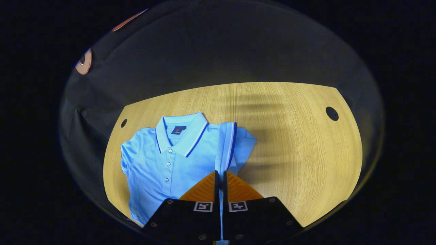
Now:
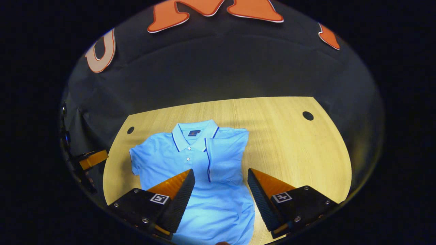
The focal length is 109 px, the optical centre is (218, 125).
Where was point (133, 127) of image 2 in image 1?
[126, 119]
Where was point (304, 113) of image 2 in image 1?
[327, 109]
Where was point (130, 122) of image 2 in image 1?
[124, 114]
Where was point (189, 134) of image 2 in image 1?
[173, 132]
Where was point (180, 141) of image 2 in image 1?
[163, 139]
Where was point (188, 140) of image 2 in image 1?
[171, 138]
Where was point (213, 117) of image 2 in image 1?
[204, 108]
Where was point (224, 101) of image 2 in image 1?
[223, 86]
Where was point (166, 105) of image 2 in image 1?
[157, 94]
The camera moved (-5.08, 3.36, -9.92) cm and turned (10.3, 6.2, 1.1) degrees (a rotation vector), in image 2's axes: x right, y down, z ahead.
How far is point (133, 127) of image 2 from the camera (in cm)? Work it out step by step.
In image 1: (126, 119)
Lens distortion: too large to triangulate
Depth ≈ 44.2 cm
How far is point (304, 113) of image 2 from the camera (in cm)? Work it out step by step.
In image 1: (327, 109)
Lens distortion: too large to triangulate
Depth ≈ 33.6 cm
